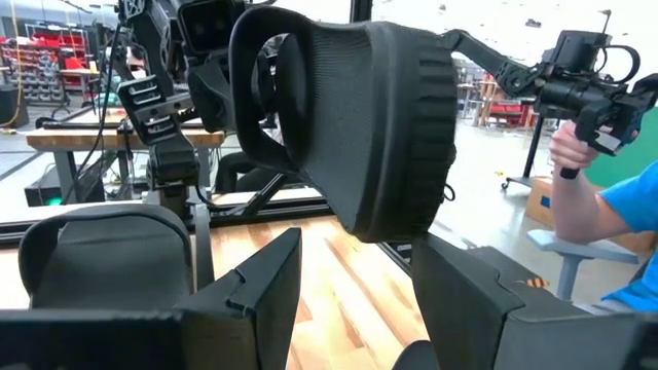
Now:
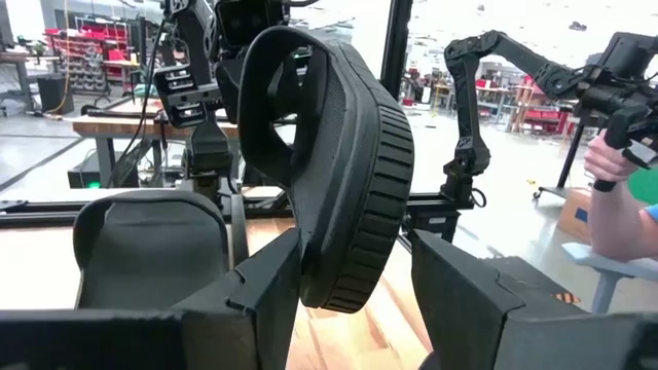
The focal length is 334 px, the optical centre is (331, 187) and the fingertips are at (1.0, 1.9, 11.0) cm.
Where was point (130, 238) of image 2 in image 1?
[85, 257]
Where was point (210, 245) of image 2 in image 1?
[174, 257]
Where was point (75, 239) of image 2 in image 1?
[21, 262]
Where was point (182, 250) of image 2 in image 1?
[143, 265]
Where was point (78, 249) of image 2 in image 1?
[26, 272]
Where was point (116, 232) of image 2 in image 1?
[71, 252]
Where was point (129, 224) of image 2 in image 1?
[84, 242]
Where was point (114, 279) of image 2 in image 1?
[68, 301]
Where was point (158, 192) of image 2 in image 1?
[116, 207]
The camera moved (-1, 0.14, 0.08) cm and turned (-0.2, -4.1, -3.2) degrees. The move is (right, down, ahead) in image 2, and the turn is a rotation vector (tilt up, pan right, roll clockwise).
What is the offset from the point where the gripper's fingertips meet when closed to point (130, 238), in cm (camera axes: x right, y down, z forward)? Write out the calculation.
Same point in image 1: (85, 257)
Lens distortion: small
With the camera's turn undone = (85, 257) rotated by (0.2, 4.1, 3.2) degrees = (117, 240)
Shift in x = 117 - 130 = -13 px
Pixels from centre = 117 - 331 = -214 px
Depth = (focal length * move right - pixels from centre * move ahead) / shift = (334 * (-1) - (-214) * 0.08) / (-13) = (-334 - (-17.12)) / (-13) = -316.88 / (-13) = 24.4 cm
Right of the camera = (x - centre x) * depth / focal length = (130 - 331) * 24.4 / 334 = -14.7 cm
Down from the camera = (y - centre y) * depth / focal length = (238 - 187) * 24.4 / 334 = 3.7 cm
From the fingertips = (right, down, depth) - fingertips = (-14.7, 3.7, 24.4) - (1.0, 1.9, 11.0) = (-15.7, 1.8, 13.4) cm
Between the fingers? no
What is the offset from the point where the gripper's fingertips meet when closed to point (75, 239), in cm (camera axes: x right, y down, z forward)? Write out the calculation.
Same point in image 1: (21, 262)
Lens distortion: small
With the camera's turn undone = (21, 262) rotated by (0.2, 4.1, 3.2) degrees = (60, 241)
Shift in x = 60 - 75 = -15 px
Pixels from centre = 60 - 331 = -271 px
Depth = (focal length * move right - pixels from centre * move ahead) / shift = (334 * (-1) - (-271) * 0.08) / (-15) = (-334 - (-21.68)) / (-15) = -312.32 / (-15) = 20.8 cm
Right of the camera ≈ -16.1 cm
Down from the camera ≈ 3.3 cm
From the fingertips = (right, down, depth) - fingertips = (-16.1, 3.3, 20.8) - (1.0, 1.9, 11.0) = (-17.1, 1.4, 9.8) cm
Between the fingers? no
